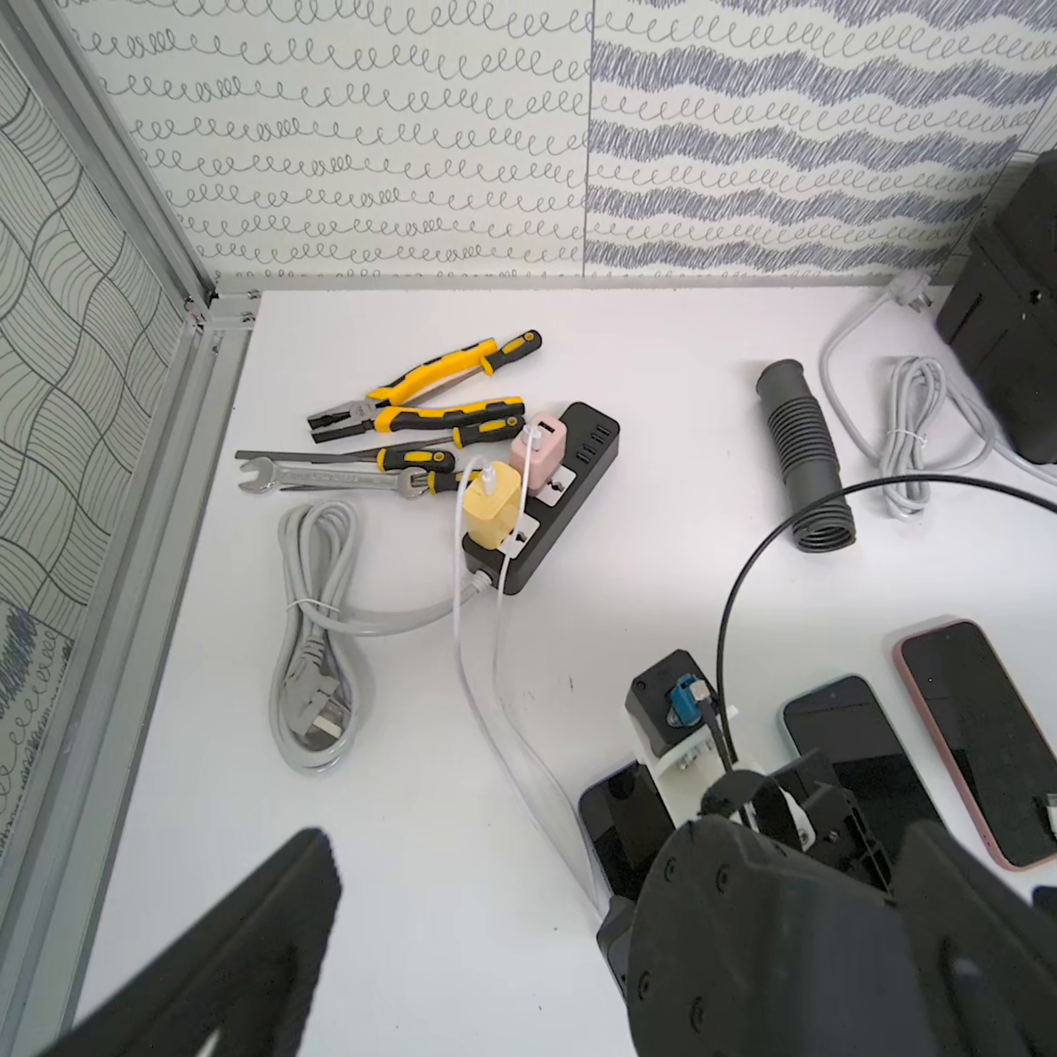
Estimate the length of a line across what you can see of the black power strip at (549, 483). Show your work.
Real size ≈ 15.9 cm
Opposite edges: (486, 572), (601, 412)
Size in the image = √((601 − 486)² + (572 − 412)²) = 197 px
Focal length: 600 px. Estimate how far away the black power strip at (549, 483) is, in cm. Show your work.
Depth = focal length × real size ÷ size in the image = 600 × 15.9 ÷ 197 = 48.4 cm
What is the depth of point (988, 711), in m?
0.424
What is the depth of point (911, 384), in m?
0.568
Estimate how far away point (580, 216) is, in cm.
59.6
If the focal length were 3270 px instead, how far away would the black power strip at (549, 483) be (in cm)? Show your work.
Depth = focal length × real size ÷ size in the image = 3270 × 15.9 ÷ 197 = 263.9 cm
